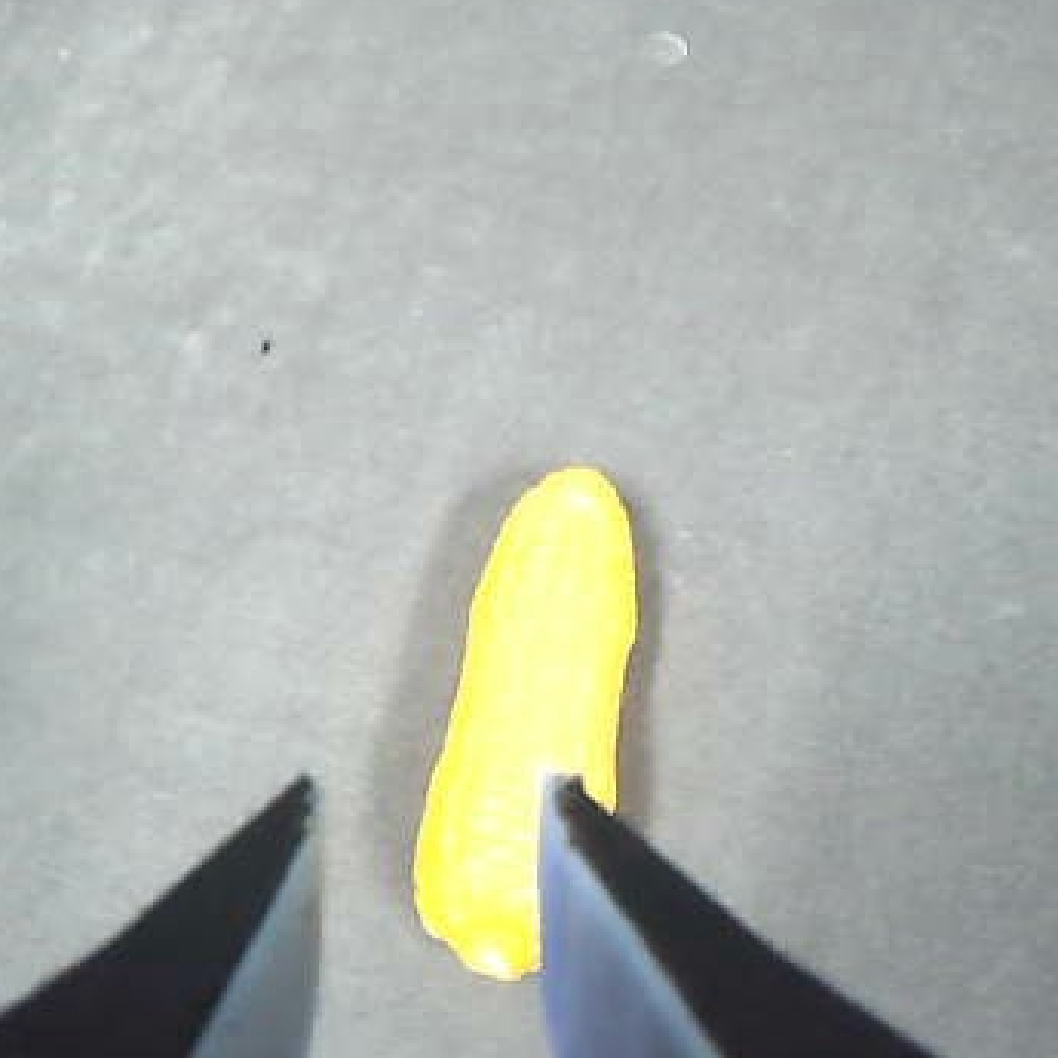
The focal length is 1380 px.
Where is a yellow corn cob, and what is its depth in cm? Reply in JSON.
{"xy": [535, 713], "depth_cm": 32.1}
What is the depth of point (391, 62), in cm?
47.9
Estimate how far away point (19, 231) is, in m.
0.446
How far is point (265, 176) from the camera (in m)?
0.455
